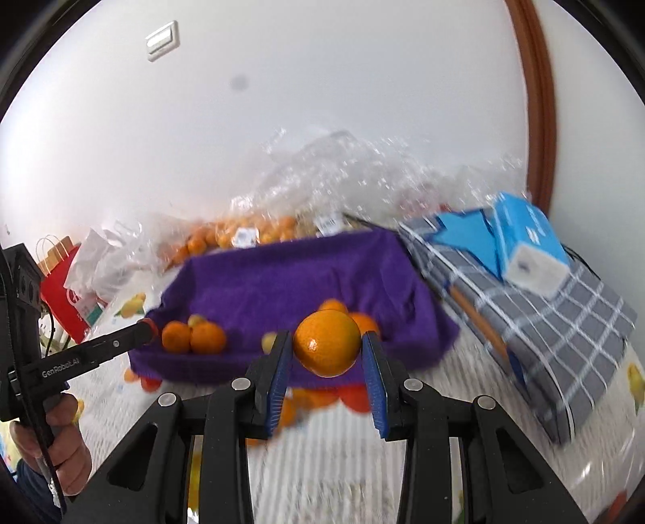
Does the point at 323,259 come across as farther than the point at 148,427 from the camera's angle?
Yes

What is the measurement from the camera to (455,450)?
13.6 cm

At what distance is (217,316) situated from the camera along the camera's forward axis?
29.8cm

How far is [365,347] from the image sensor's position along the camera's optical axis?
0.352ft

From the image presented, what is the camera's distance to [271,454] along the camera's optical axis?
16.0 centimetres

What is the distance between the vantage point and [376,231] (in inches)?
13.87

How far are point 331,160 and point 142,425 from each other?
0.47m

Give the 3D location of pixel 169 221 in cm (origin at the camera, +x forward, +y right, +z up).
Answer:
(39.2, -29.8, 9.9)

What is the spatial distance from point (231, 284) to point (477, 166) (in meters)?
0.53

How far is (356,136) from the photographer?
42.1 cm

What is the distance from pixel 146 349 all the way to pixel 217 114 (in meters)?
0.45

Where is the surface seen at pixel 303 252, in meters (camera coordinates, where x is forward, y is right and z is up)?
(0.366, -0.036, 0.032)

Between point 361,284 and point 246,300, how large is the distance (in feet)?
0.50

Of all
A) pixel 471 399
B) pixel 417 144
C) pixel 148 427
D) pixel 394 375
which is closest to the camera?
pixel 148 427

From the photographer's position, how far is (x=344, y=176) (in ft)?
1.40

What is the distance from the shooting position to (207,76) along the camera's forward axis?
0.35m

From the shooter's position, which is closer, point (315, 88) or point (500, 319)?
point (500, 319)
